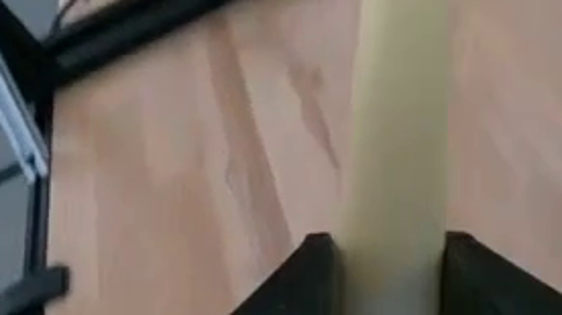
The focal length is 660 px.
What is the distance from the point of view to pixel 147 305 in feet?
1.42

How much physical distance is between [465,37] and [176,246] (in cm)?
25.3

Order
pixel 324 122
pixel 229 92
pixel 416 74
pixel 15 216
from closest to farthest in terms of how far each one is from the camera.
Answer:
pixel 416 74 → pixel 324 122 → pixel 229 92 → pixel 15 216

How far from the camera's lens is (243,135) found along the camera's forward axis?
49.8cm

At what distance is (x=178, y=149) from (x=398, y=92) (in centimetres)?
43.4

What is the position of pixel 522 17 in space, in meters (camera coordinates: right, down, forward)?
(0.172, -0.100, 0.458)

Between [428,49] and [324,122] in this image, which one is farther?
[324,122]

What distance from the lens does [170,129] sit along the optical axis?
0.54 metres

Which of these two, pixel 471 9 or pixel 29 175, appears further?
pixel 29 175

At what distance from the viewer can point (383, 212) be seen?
0.10m

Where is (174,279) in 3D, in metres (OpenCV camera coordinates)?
(-0.070, 0.080, 0.440)

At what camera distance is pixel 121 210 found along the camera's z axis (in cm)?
50.1

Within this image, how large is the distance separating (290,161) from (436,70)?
1.208ft

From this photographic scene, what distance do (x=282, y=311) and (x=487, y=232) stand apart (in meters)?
0.32

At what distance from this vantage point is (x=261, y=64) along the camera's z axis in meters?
0.54

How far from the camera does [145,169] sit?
20.47 inches

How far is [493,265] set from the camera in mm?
90
